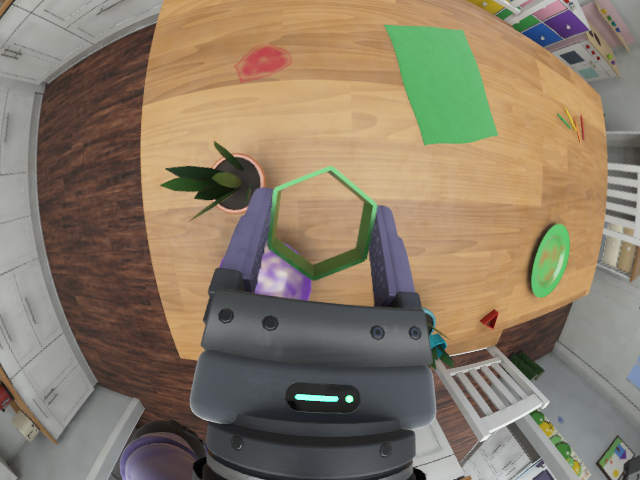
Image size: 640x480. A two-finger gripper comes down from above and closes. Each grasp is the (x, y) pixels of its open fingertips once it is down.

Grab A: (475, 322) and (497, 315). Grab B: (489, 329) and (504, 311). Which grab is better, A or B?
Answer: A

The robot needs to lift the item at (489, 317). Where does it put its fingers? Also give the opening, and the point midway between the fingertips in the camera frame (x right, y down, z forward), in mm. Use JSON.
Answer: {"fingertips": [[478, 328], [499, 305]], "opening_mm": 80, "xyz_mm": [428, 195, 485]}

